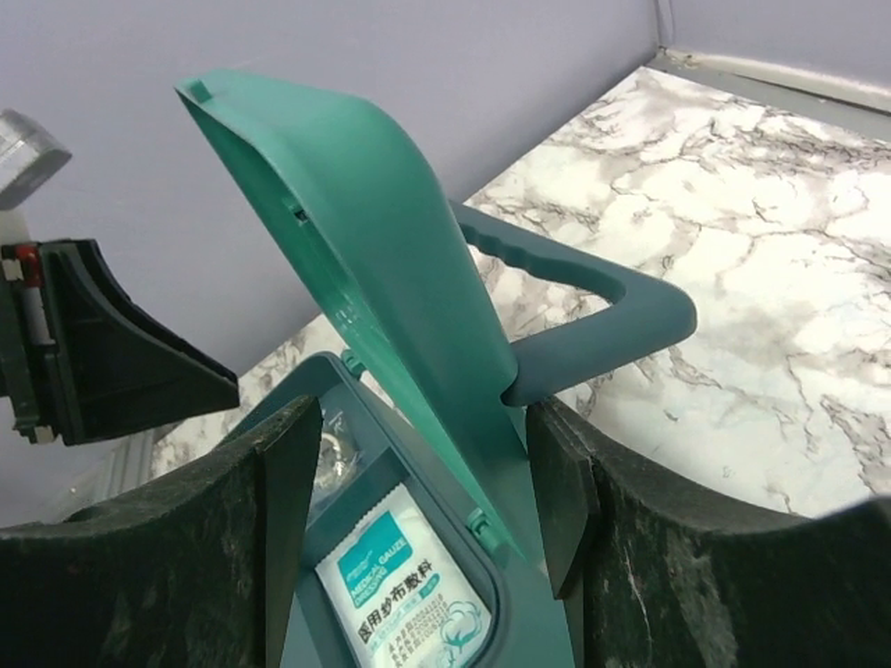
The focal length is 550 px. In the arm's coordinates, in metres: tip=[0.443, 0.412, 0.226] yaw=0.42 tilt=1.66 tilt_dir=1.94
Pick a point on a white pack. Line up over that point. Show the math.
White pack: at (409, 611)
Going straight down, the gripper lands at: (629, 619)
Error right in the image ≈ -0.064 m
Error up in the image ≈ -0.015 m
Image right, in the arm's axes = (cos(yaw), sin(yaw)) = (cos(0.42), sin(0.42)) = (0.913, 0.408)
Image up, in the arm's axes = (-sin(yaw), cos(yaw)) = (-0.408, 0.913)
Move = error right × image right + error up × image up = -0.064 × (0.913, 0.408) + (-0.015) × (-0.408, 0.913) = (-0.052, -0.040) m
Target = tip + move = (0.443, 0.412) + (-0.052, -0.040) = (0.391, 0.372) m
Distance to move = √((-0.052)² + (-0.040)²) = 0.066 m
Lined up already (within 0.02 m)? 0.066 ≥ 0.02, so no
